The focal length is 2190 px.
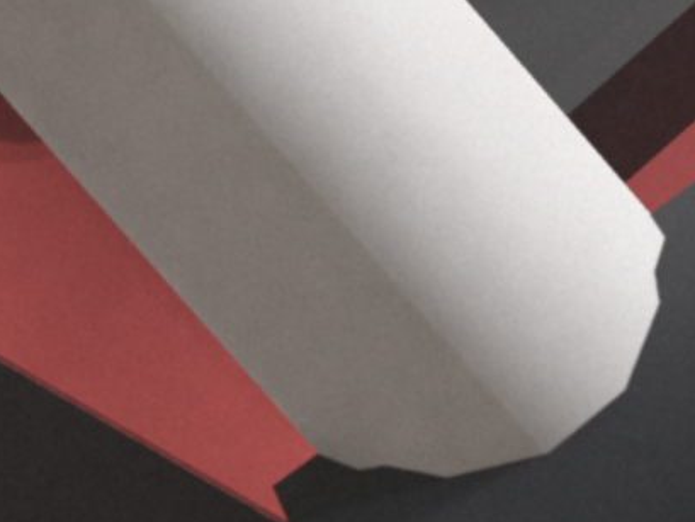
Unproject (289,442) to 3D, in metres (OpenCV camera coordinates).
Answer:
(-0.023, 0.074, 0.889)

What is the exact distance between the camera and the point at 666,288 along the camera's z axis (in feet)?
1.327

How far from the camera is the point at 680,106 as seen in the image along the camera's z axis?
0.863 metres

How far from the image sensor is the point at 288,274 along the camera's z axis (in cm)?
39.6

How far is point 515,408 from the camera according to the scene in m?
0.393

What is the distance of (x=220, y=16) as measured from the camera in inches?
15.26

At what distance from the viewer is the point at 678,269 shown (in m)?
0.406

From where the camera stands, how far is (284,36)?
1.275 feet

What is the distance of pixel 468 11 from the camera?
41.4 cm

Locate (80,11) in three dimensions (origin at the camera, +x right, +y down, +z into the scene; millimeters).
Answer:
(-48, -45, 391)

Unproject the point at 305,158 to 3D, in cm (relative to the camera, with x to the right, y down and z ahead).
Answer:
(-0.8, -1.8, 38.9)

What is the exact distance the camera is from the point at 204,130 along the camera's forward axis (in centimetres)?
39.2
